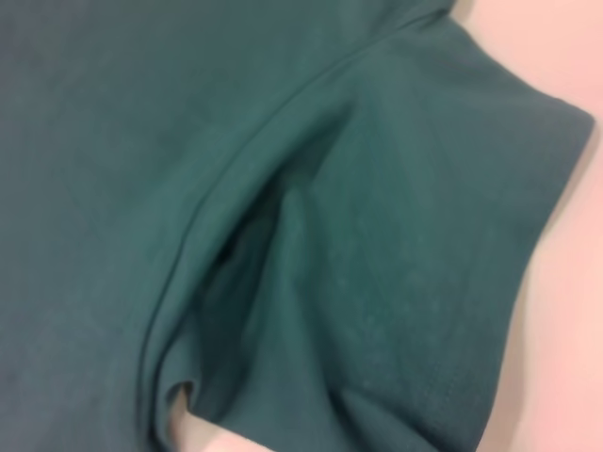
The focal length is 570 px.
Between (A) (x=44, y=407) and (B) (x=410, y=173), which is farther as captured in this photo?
(B) (x=410, y=173)

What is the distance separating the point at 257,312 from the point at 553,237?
0.12 meters

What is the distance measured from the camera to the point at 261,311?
0.22m

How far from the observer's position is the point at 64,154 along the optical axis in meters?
0.23

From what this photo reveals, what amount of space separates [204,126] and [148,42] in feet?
0.15

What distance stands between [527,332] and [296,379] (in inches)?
3.63

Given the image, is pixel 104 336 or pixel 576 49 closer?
pixel 104 336

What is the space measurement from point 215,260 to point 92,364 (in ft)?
0.19

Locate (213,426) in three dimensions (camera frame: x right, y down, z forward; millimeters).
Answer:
(-35, 74, 214)

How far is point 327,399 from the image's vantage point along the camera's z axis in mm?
214

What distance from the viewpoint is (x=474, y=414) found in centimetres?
21.6

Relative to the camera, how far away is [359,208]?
0.769ft

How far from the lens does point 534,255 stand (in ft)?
0.77

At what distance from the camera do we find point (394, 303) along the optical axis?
0.735 feet

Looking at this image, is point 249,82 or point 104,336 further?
point 249,82

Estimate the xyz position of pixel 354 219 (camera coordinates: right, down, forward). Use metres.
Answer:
(0.019, -0.004, 0.233)

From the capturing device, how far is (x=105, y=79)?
244mm

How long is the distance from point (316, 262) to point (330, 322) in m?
0.02

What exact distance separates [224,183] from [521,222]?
123 mm

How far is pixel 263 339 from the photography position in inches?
8.63

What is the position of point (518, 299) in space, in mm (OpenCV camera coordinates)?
(84, 28, 229)
